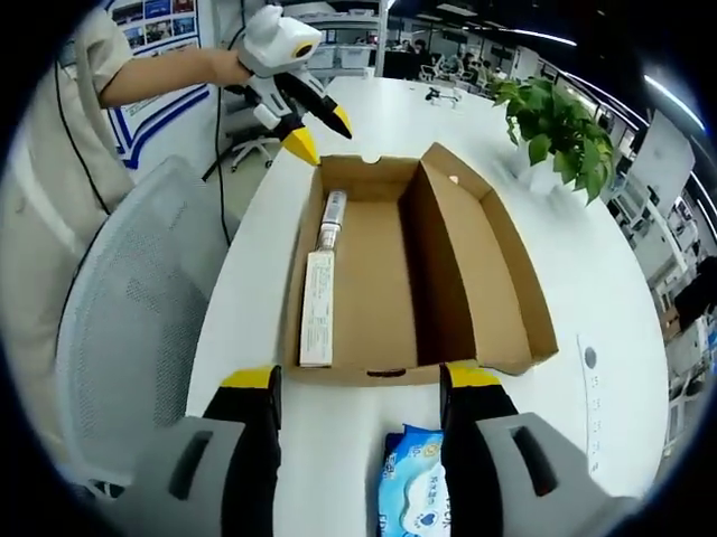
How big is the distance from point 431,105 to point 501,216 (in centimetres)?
76.4

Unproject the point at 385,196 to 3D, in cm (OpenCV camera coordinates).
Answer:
(4.4, -11.4, 37.9)

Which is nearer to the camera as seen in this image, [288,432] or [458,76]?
[288,432]

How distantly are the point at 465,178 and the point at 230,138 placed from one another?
232.9cm

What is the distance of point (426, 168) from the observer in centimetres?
31.6

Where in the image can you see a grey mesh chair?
(123, 347)

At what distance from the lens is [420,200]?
318mm

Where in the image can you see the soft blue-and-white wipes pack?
(412, 492)

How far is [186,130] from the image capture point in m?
1.247

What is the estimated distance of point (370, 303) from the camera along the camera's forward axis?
0.925 feet

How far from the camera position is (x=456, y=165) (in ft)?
1.094

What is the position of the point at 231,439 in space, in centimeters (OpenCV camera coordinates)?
(-3.8, 5.2, 4.8)

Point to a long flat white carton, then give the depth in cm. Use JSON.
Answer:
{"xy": [318, 308], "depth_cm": 21.0}

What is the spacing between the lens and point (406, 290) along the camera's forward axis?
0.294m

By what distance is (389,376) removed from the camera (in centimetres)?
16.4

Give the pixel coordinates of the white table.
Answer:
(606, 280)

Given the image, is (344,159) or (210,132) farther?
(210,132)

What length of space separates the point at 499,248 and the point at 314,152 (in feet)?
0.996

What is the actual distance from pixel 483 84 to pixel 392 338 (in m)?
6.172

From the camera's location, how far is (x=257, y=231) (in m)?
0.348
